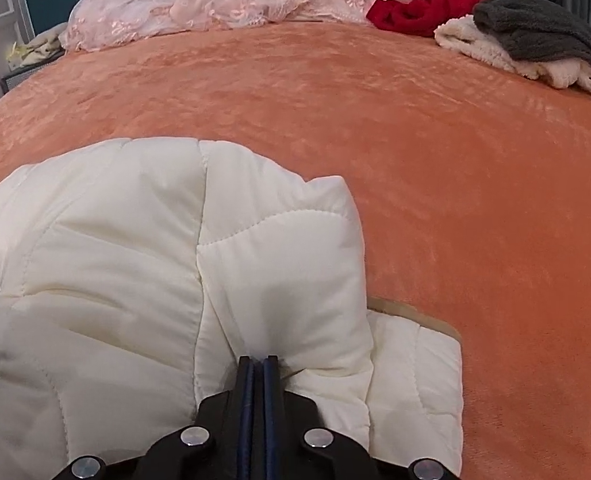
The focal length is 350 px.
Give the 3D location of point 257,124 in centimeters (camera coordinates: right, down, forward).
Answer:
(-3.4, -11.2, 32.8)

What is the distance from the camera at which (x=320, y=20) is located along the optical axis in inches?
34.27

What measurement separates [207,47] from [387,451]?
75.4 centimetres

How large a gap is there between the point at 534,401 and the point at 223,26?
1003 millimetres

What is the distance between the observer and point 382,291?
7.00 inches

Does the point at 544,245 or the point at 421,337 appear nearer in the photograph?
the point at 421,337

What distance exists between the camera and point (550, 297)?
17.4 cm

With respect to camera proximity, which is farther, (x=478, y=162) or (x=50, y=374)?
(x=478, y=162)

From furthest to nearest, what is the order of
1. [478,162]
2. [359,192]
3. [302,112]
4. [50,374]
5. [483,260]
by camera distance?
[302,112] → [478,162] → [359,192] → [483,260] → [50,374]

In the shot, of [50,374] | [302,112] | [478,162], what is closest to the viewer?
[50,374]

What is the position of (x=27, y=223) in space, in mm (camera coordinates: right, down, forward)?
(-121, -11, 128)

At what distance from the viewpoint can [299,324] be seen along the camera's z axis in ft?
0.372

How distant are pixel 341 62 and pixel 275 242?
493mm

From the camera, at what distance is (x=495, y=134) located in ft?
1.111

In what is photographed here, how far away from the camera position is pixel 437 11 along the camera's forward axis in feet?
2.582

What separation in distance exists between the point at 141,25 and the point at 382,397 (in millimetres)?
1128

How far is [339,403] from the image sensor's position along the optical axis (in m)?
0.100

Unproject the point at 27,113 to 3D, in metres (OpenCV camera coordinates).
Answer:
(-0.460, -0.241, 0.466)

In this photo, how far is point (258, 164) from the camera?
12.6 centimetres

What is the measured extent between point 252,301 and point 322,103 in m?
0.309

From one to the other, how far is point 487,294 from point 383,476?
14.3 centimetres

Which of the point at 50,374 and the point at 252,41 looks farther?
the point at 252,41

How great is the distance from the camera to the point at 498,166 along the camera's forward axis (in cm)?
28.5
